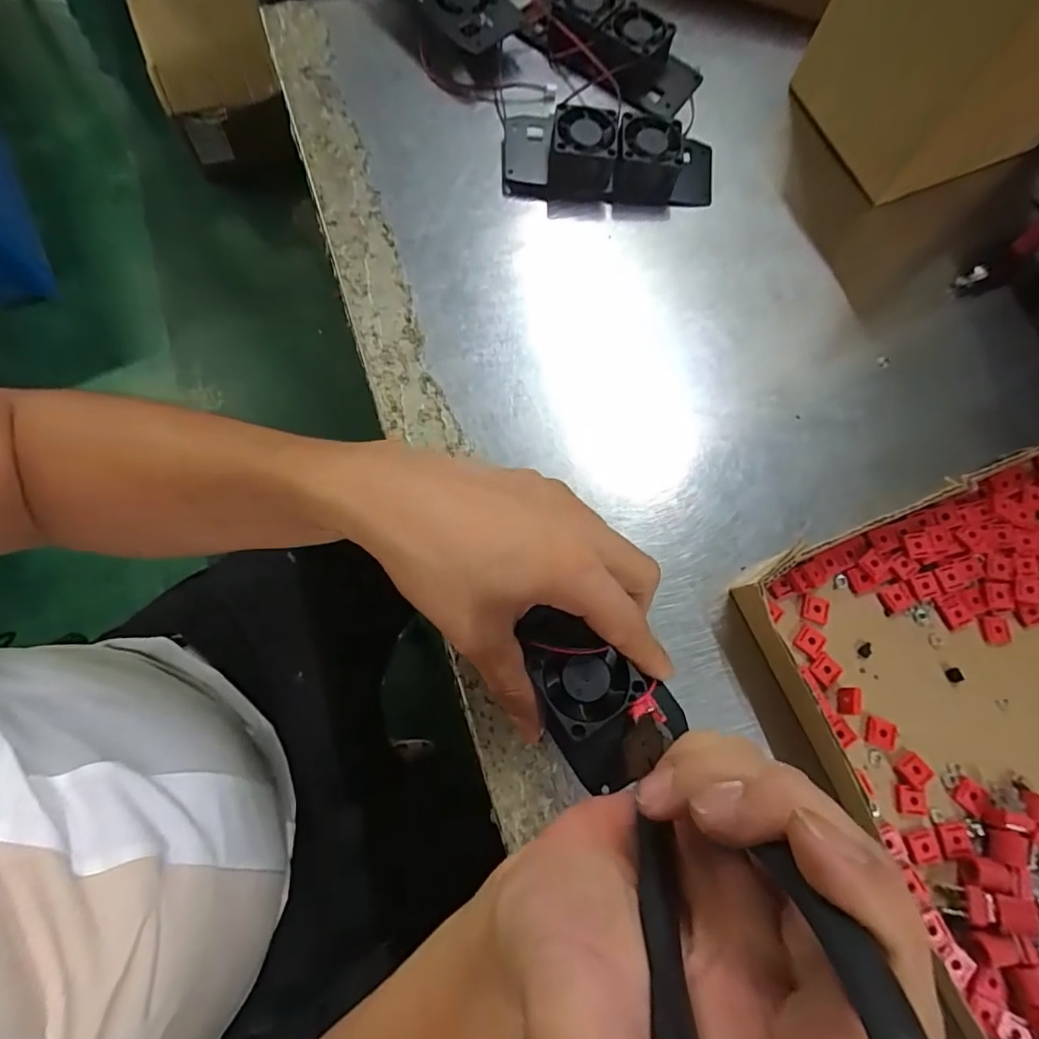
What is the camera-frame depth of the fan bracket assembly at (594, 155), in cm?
35.3
